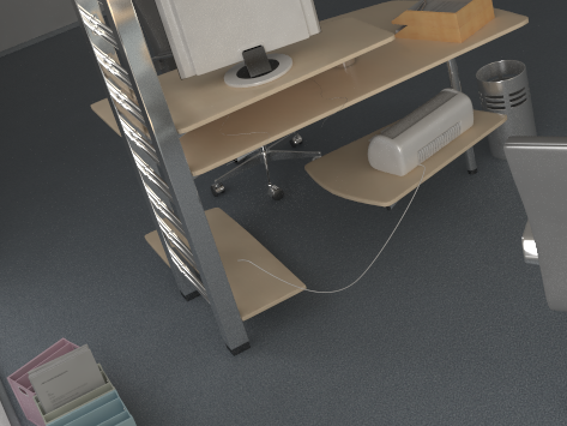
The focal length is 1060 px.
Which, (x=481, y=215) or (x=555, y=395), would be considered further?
(x=481, y=215)

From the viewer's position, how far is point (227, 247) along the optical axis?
4.21 meters

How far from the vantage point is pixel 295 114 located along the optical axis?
367 cm

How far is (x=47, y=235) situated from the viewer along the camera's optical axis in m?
5.03

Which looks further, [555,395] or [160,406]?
[160,406]

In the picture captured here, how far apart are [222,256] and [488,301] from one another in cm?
107

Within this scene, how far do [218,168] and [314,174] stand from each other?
1.03 m

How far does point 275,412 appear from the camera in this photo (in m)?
3.50

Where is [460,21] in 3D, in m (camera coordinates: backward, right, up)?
(-3.81, 0.64, 0.69)

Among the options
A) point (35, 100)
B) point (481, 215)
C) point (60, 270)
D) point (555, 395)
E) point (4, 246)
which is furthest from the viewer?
point (35, 100)

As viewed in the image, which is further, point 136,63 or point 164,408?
point 164,408

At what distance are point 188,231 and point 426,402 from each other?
0.96m

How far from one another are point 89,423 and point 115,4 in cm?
133

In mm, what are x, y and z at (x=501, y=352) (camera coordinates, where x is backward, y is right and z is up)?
(-3456, 710, -452)

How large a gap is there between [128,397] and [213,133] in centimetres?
98

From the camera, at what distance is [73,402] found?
138 inches

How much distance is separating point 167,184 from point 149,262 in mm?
872

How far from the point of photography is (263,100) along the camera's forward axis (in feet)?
12.6

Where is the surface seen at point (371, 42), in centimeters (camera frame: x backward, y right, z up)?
(-363, 30, 58)

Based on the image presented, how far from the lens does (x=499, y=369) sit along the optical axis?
3.39 metres

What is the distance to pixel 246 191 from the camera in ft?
16.0

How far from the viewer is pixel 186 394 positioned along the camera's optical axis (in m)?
3.71

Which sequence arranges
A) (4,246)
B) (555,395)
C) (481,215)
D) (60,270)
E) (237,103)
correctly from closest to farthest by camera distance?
(555,395), (237,103), (481,215), (60,270), (4,246)
